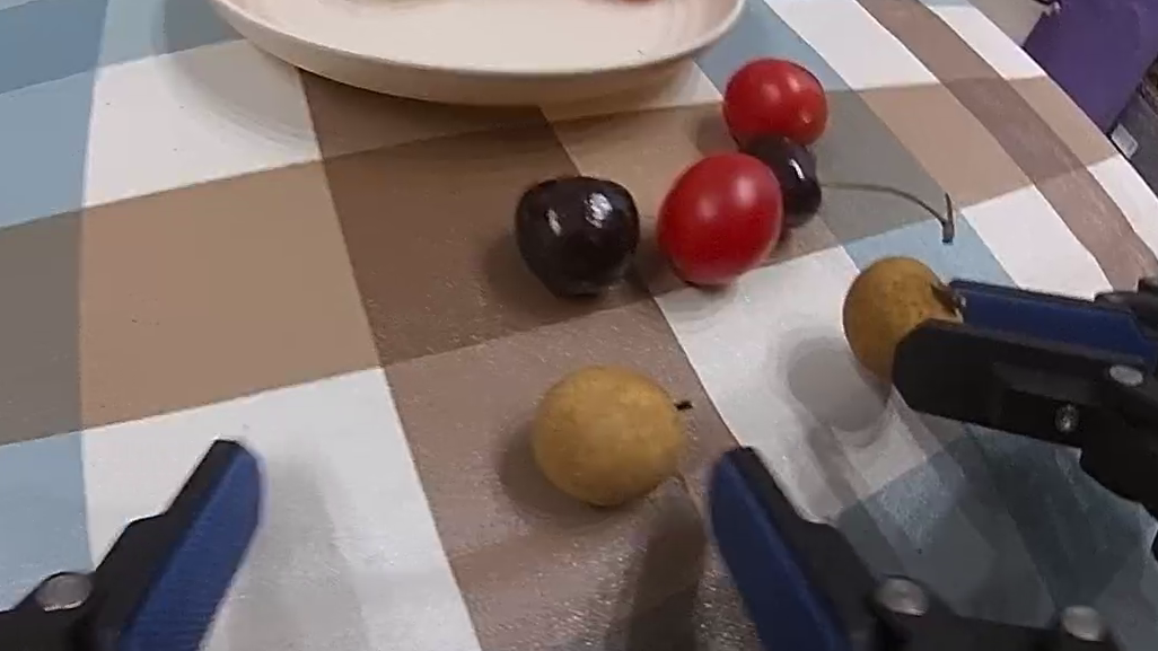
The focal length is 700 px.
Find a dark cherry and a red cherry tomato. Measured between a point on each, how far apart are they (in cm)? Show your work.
Dark cherry: at (573, 227), depth ≈ 18.7 cm
Red cherry tomato: at (725, 207), depth ≈ 18.4 cm
Gap in the image plane ≈ 4.3 cm
Depth gap = 18.7 - 18.4 = 0.3 cm
Straight-line distance = √(gap in the image plane² + depth gap²) = √(4.3² + 0.3²) = 4.3 cm
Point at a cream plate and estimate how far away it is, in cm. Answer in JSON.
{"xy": [517, 28], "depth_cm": 28.2}
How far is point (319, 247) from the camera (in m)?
0.20
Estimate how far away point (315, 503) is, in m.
0.16
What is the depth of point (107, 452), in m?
0.16
